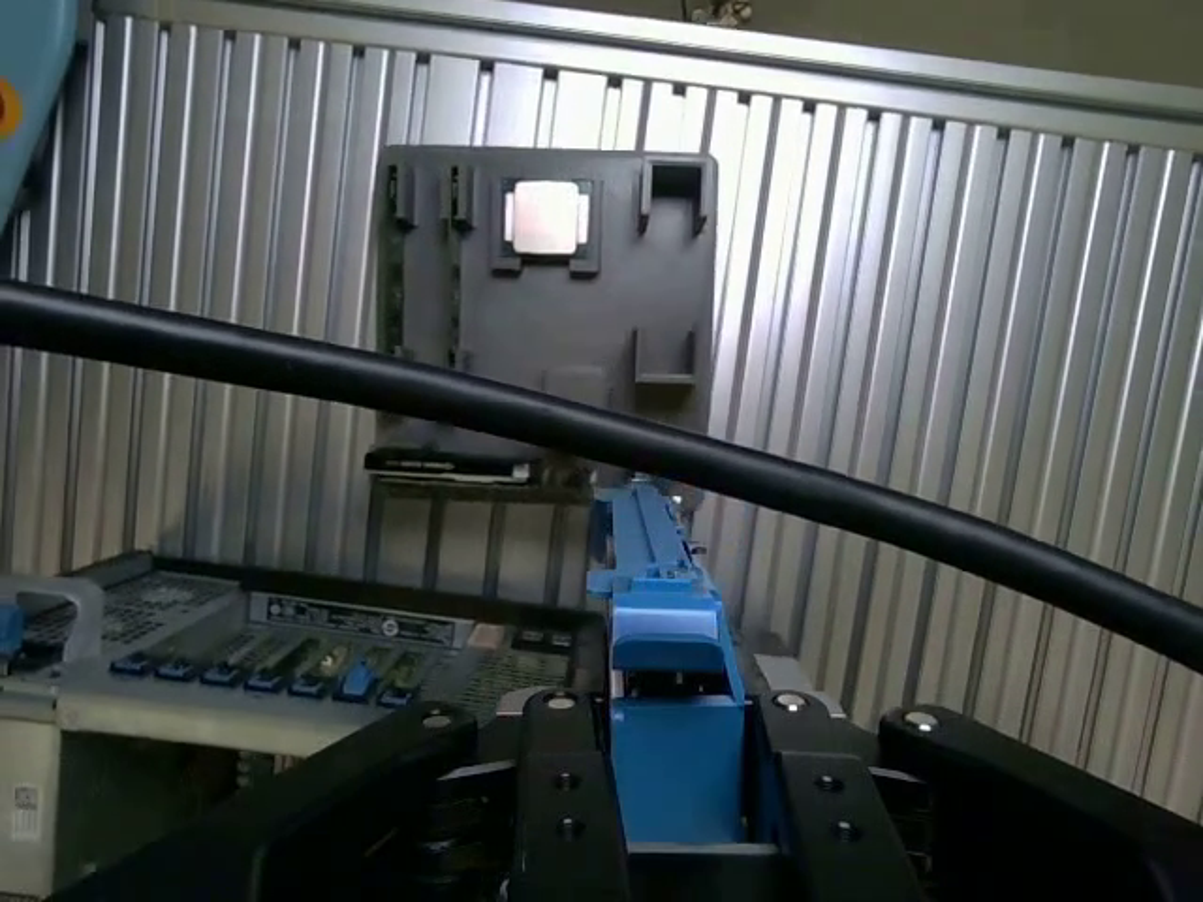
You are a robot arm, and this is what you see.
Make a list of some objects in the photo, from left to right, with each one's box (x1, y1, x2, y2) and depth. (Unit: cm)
grey server chassis: [2, 552, 603, 755]; 36.1 cm
dark grey plastic panel: [378, 147, 716, 430]; 44.7 cm

